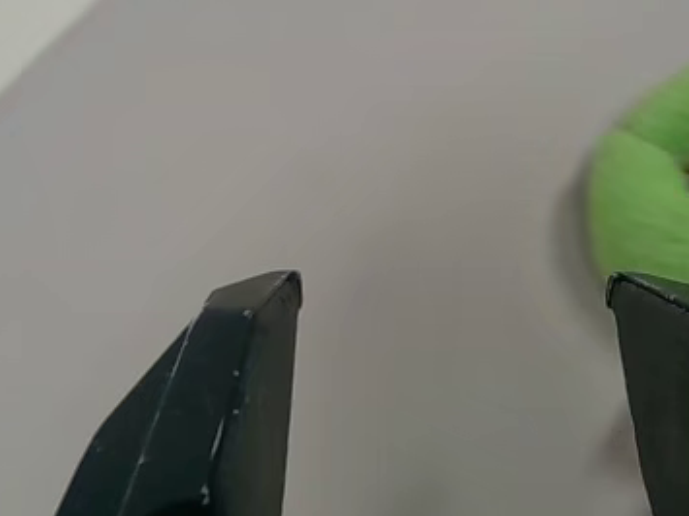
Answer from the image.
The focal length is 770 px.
- Estimate the distance between the camera and the point at (24, 20). Answer in a sentence.
- The distance between the lens and the point at (24, 20) is 31.8 cm.
- What distance is there between the point at (24, 20) and the point at (540, 324)? Answer in a sentence.
- The straight-line distance between the point at (24, 20) and the point at (540, 324) is 25.7 cm.
- What's farther from the viewpoint: the point at (162, 359) or the point at (559, 454)? Answer in a sentence.
- Given the point at (162, 359) and the point at (559, 454), the farther one from the lens is the point at (559, 454).
- In terms of distance from the camera, does the point at (210, 464) exceed the point at (612, 200)?
- no
- nearer the camera? the point at (90, 30) or the point at (540, 324)
Answer in a sentence.
- Comparing how far the point at (90, 30) and the point at (540, 324) are from the camera, the nearer is the point at (540, 324).
